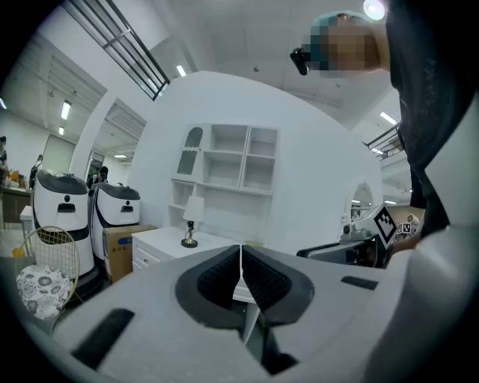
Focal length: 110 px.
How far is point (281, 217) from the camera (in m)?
1.091
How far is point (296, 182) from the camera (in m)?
1.125
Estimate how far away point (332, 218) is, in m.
1.021
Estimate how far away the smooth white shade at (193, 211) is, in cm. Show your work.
Physical size ≈ 17.0 cm
Opposite edges: (192, 220), (196, 196)
Size in the image = √((196 - 192)² + (220 - 196)²) = 24 px
Distance = focal length · physical size / size in the image = 110 · 17.0 / 24 = 77.9 cm
